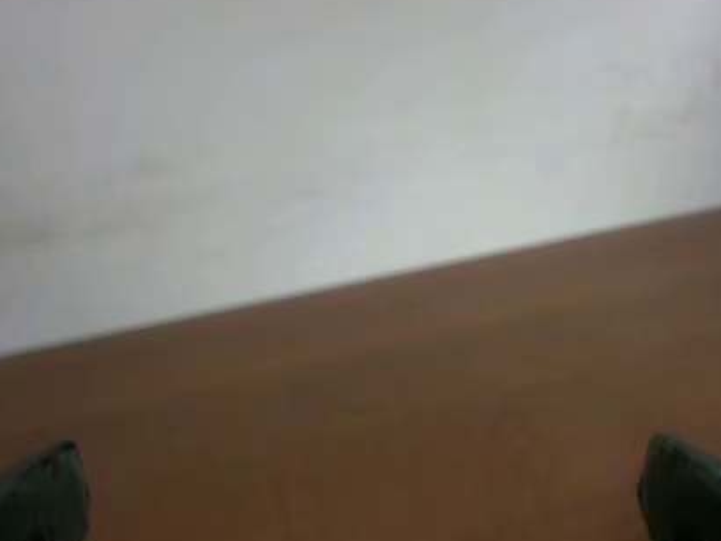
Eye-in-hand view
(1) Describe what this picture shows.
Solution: A blurry view of a plain brown surface meeting a pale, whitish area along a slanted edge, with dark gripper tips at the two bottom corners.
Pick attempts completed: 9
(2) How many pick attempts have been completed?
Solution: 9 attempts
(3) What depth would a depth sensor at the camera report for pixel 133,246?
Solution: Around 60.7 cm
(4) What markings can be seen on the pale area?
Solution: Faint greyish smudges
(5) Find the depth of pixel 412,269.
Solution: Around 69.0 cm
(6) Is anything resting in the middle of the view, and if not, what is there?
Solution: Nothing, just a bare brown surface
